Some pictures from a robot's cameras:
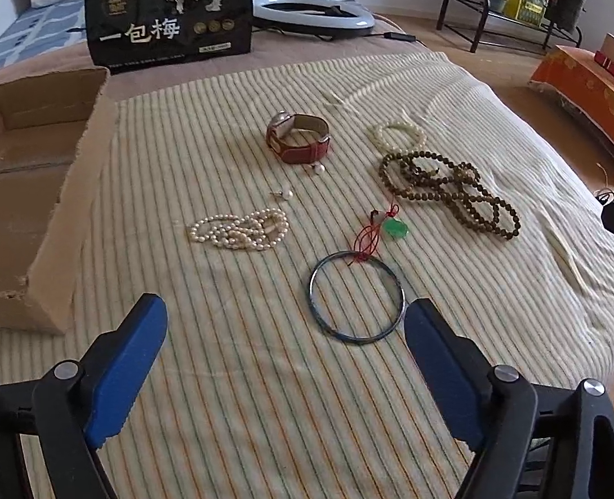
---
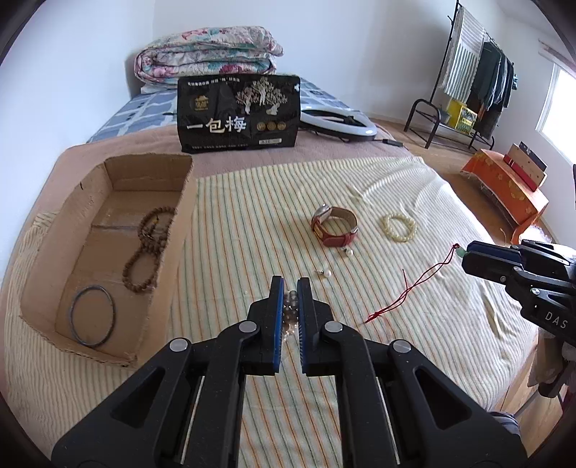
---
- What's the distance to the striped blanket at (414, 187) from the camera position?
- Around 395 millimeters.
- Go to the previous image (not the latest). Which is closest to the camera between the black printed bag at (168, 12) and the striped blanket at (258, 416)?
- The striped blanket.
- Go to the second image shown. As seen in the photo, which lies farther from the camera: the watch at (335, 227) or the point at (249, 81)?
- The point at (249, 81).
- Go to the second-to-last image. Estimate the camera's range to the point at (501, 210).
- Around 307 millimeters.
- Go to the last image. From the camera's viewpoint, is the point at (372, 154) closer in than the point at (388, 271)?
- No.
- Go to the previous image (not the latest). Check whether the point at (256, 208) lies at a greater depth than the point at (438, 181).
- No.
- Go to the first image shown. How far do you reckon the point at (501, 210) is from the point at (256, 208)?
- Around 237 millimeters.
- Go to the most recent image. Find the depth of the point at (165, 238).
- Around 235 millimeters.
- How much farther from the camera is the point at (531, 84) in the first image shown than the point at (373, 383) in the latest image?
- 1303 millimeters.
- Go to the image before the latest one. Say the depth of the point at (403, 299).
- Around 239 millimeters.
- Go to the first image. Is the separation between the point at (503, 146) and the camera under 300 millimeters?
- No.
